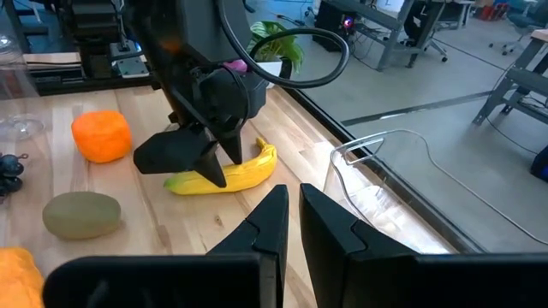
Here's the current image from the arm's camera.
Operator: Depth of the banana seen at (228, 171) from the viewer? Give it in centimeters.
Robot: Roughly 37 centimeters from the viewpoint.
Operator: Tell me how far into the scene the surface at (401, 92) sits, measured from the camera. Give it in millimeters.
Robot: It's roughly 2840 millimeters from the lens.
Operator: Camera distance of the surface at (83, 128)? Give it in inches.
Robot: Depth: 14 inches.
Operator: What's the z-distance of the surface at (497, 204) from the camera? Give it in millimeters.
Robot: Somewhere near 1769 millimeters.
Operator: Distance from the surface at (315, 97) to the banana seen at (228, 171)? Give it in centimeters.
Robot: The distance is about 221 centimeters.
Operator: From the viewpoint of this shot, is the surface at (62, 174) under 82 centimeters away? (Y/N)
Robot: Y
